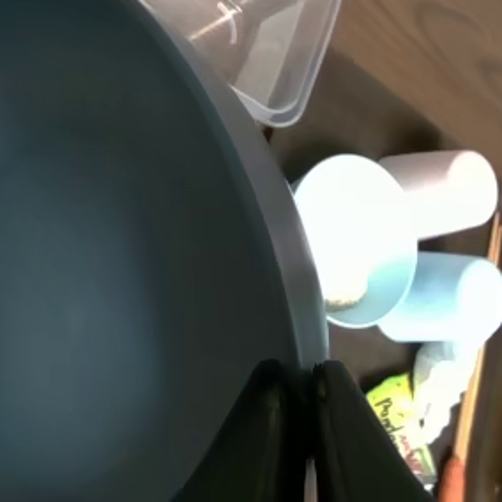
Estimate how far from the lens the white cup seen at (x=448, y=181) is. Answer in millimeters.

419 millimeters.

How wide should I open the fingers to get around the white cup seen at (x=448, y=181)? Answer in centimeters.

6.9 centimeters.

